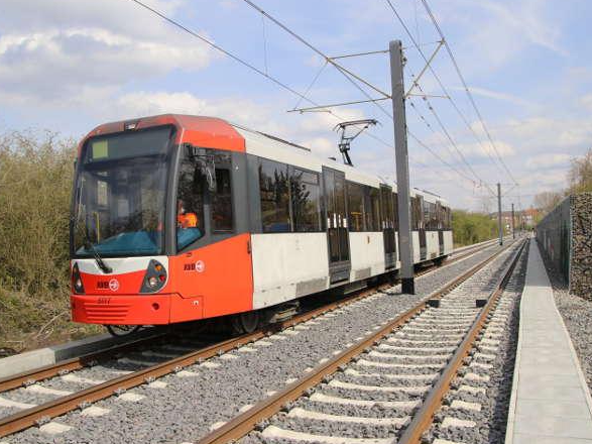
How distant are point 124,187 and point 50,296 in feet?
21.3

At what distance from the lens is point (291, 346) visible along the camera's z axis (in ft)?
25.9

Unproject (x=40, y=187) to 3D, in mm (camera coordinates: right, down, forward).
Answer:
(-5726, -781, 12583)

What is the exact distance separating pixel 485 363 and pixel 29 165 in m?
10.5

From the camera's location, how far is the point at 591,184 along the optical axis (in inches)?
1451

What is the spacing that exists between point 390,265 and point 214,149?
919 centimetres

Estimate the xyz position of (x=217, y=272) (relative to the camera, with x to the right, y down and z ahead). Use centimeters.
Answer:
(-103, 66, 733)

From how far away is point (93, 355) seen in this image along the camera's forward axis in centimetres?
731

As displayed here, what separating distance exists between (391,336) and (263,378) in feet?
9.41

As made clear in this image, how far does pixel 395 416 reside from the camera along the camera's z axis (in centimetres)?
483

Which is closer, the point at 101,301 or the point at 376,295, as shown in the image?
the point at 101,301

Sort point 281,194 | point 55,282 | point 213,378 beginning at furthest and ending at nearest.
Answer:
point 55,282 > point 281,194 > point 213,378

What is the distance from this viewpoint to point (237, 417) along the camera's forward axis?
461 centimetres

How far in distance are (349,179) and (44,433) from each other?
884 centimetres

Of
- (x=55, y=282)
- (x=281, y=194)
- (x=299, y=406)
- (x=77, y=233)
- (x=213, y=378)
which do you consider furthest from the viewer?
(x=55, y=282)

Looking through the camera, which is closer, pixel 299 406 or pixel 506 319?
pixel 299 406

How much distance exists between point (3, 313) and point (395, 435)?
9.08 metres

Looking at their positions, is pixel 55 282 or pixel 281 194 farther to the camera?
pixel 55 282

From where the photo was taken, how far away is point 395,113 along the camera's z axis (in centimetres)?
1479

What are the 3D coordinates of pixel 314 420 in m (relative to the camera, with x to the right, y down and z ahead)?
(0.15, 1.67, 4.75)

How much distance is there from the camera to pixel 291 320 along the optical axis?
10.0 m

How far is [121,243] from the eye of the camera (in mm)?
7072

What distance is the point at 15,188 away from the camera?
39.3 ft
